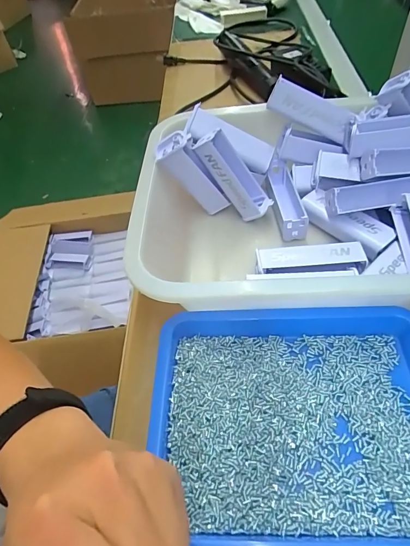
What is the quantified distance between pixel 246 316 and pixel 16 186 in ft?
6.818

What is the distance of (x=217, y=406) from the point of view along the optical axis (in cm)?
28.3

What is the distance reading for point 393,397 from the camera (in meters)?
0.282

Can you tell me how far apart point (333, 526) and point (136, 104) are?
2.073 m

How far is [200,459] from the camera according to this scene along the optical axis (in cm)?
26.3

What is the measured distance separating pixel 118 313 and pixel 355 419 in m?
0.624

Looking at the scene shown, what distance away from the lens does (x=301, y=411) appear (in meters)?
0.281

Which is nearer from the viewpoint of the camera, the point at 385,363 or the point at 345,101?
the point at 385,363

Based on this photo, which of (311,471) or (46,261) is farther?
(46,261)

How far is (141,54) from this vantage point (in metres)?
1.656

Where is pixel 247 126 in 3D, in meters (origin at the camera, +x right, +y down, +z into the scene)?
(0.049, -0.167, 0.419)

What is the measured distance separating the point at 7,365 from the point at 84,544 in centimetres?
19.7

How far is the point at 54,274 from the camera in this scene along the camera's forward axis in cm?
91.2

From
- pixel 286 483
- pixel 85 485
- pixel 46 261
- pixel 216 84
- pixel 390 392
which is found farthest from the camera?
pixel 46 261

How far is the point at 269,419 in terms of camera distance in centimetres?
27.8

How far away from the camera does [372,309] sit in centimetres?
31.0

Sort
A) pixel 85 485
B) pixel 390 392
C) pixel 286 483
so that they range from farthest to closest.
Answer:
pixel 390 392
pixel 286 483
pixel 85 485

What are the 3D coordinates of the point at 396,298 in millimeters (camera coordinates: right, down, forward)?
(154, 21, 295)

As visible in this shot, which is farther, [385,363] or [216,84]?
[216,84]

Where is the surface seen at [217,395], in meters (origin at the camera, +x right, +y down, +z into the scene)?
(0.010, 0.096, 0.288)

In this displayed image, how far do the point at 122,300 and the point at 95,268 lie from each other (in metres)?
0.137

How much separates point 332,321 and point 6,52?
258.3 cm

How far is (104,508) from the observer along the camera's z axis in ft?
0.442
